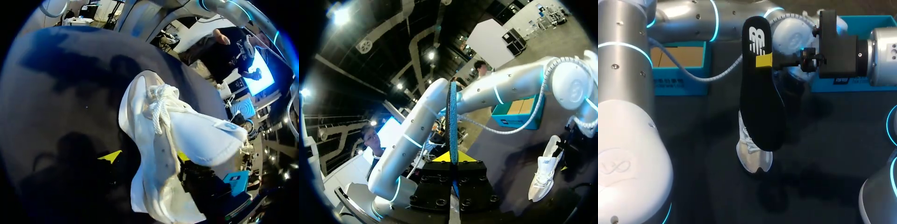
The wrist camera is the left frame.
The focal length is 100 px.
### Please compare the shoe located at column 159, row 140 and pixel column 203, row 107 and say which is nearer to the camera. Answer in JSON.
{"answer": "shoe located at column 159, row 140"}

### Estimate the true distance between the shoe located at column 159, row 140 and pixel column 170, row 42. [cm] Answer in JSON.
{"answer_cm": 211.6}

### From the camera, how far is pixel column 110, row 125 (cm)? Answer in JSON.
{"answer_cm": 16.4}

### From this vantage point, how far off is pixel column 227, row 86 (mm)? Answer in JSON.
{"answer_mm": 3104}

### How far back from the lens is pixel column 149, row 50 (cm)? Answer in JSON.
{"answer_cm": 33.0}

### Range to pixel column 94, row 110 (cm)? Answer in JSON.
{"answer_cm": 15.7}

